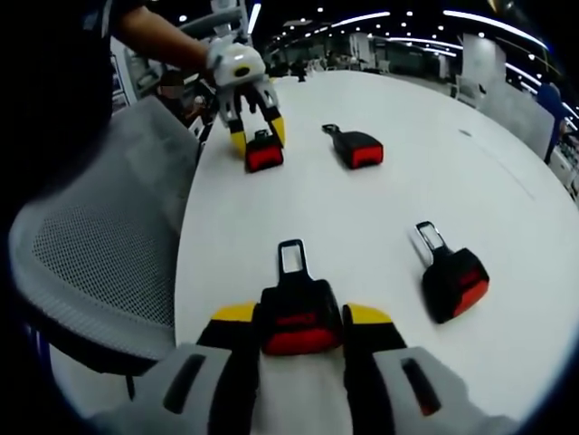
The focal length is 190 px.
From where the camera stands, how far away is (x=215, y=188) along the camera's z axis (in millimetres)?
248

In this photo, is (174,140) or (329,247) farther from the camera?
(174,140)

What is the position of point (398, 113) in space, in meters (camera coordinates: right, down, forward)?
(0.256, -0.274, 0.375)

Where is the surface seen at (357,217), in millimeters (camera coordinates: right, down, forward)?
(59, -5, 178)

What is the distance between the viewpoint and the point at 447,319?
9.1 cm

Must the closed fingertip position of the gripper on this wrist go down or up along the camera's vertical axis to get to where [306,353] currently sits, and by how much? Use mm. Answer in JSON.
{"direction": "down", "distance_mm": 27}

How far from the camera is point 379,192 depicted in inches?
7.75

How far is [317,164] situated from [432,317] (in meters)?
0.220

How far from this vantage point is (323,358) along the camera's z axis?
4.08 inches

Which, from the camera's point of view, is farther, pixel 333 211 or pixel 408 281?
pixel 333 211

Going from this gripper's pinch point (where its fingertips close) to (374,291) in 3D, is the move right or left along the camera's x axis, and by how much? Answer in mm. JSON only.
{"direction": "right", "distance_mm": 54}

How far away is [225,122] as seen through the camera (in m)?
0.253

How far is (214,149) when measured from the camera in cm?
34.6

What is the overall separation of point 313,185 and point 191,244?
154 mm

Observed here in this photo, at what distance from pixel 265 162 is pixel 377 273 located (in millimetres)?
197

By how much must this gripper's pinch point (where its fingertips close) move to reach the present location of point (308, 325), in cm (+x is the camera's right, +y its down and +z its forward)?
(0.3, -0.4, -2.9)

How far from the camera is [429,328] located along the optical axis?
0.327 ft

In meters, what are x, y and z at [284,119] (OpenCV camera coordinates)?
(-0.028, -0.240, 0.398)

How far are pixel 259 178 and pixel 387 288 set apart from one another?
0.198m

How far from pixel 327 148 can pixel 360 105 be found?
281 mm

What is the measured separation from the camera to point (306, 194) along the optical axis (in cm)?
21.0

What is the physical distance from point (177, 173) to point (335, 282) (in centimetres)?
31.7

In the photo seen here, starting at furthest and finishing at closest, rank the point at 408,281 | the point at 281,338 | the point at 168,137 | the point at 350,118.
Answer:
the point at 350,118, the point at 168,137, the point at 408,281, the point at 281,338

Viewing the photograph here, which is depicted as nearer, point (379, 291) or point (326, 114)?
point (379, 291)

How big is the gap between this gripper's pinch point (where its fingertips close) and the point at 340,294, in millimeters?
31

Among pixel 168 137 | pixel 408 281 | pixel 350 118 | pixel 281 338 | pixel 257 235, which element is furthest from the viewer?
pixel 350 118

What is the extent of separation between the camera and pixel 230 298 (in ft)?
0.465
